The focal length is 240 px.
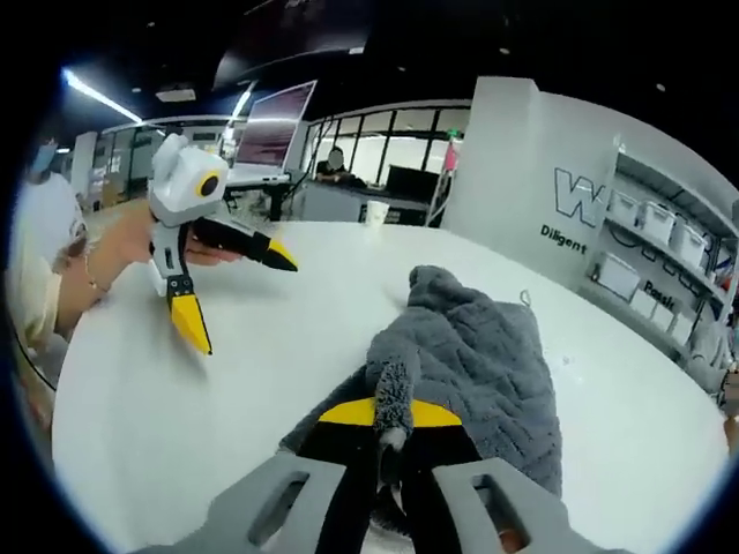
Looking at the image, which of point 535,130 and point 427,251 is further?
point 535,130

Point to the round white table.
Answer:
[173,404]

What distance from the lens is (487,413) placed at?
0.15 metres

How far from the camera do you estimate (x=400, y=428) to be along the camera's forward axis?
7.4cm

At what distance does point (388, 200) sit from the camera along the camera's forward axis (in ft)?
7.56

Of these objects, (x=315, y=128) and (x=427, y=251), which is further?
(x=315, y=128)

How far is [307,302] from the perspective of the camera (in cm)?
29.9

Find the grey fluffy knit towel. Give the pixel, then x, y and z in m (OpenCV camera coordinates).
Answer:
(475,376), at (0.078, 0.075, 0.188)

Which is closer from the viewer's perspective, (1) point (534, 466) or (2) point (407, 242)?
(1) point (534, 466)

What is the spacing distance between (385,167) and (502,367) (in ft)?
15.15

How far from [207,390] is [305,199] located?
3.03 meters

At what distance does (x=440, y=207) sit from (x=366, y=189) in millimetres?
847

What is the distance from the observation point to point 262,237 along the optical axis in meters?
0.26

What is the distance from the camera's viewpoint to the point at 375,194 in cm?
231.7

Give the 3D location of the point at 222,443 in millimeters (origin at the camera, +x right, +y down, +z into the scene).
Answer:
(-107, 104, 113)

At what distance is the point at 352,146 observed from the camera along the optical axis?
15.555 feet

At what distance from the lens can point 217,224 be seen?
221 millimetres

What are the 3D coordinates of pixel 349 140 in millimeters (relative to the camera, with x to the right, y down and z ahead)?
(-761, -3368, 4811)

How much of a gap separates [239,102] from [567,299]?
20.570 feet
